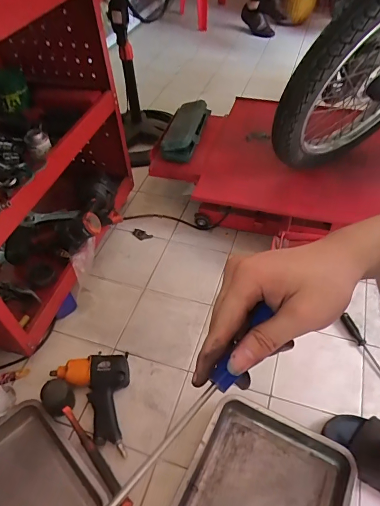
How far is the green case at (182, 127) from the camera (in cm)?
120.8
